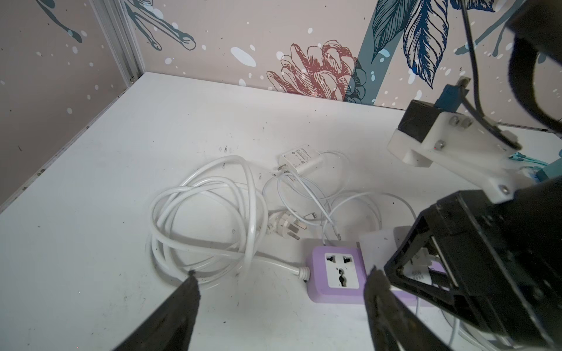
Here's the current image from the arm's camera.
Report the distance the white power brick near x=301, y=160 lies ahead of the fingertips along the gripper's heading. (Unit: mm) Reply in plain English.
Estimated 231 millimeters.
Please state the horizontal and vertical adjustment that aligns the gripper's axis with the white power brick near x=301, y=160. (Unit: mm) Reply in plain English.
Shift 39 millimeters right and 40 millimeters down.
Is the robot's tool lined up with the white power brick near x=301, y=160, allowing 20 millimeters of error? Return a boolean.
false
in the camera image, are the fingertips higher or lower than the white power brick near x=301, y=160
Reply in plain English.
In the camera image, the fingertips appear lower than the white power brick near x=301, y=160.
